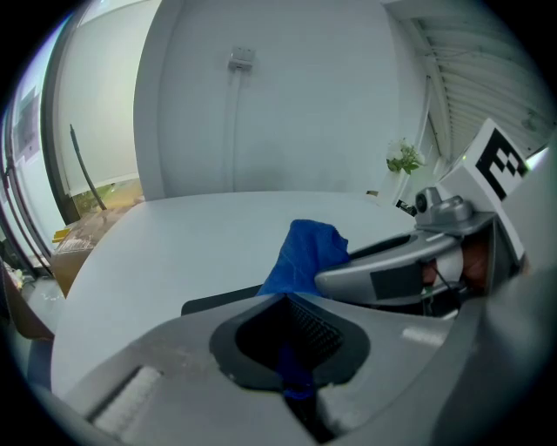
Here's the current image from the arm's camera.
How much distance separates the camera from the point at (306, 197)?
Roughly 464 millimeters from the viewpoint.
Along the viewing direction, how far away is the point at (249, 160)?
That's 502 millimeters.
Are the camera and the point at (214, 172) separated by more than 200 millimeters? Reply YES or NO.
YES
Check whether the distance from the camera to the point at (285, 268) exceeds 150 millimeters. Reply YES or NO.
NO
